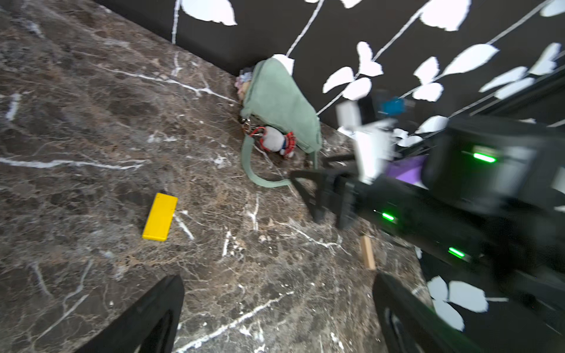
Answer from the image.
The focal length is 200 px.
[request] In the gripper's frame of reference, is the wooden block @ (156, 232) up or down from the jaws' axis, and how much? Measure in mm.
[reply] It's 103 millimetres down in the gripper's frame.
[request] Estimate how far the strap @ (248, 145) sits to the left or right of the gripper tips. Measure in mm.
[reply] Around 65 millimetres to the left.
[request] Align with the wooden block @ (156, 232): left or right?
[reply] Left for the wooden block @ (156, 232).
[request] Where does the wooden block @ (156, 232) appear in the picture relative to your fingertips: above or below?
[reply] In the picture, the wooden block @ (156, 232) is above the fingertips.
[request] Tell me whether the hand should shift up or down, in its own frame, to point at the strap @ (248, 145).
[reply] It's down.
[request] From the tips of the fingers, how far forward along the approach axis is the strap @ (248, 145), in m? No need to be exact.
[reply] Roughly 0.36 metres ahead of the tips.
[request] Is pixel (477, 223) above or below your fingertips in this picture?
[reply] Pixel (477, 223) appears above the fingertips in the picture.
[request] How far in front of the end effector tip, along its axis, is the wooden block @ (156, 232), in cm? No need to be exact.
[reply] 14 centimetres along the approach axis.
